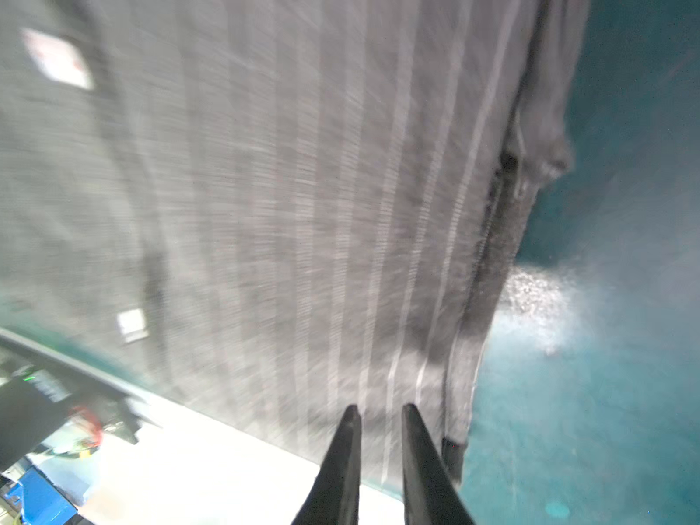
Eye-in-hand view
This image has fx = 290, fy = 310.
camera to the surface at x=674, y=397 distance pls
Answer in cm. 9.7 cm
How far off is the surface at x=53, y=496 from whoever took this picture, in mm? 613 mm
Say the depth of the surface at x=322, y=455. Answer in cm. 16.8 cm
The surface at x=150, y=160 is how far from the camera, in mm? 93 mm
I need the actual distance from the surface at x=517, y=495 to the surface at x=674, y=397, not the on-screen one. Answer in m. 0.093 m
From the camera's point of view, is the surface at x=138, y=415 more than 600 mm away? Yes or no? no
